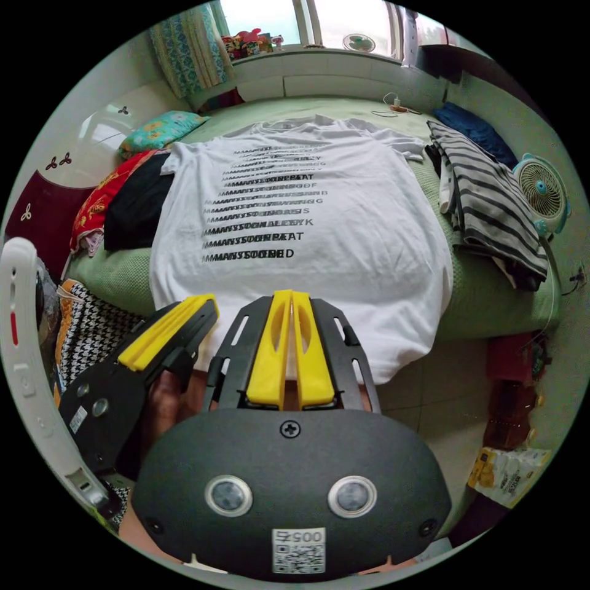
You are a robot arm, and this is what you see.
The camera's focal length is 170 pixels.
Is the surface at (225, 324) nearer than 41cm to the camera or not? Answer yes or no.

Yes.

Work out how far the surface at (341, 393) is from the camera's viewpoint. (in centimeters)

6cm.

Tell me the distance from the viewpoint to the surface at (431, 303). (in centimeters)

18cm.

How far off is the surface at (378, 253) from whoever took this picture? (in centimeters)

21cm.

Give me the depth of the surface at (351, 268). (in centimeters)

21cm.

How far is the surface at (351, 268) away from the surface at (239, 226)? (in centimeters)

18cm.

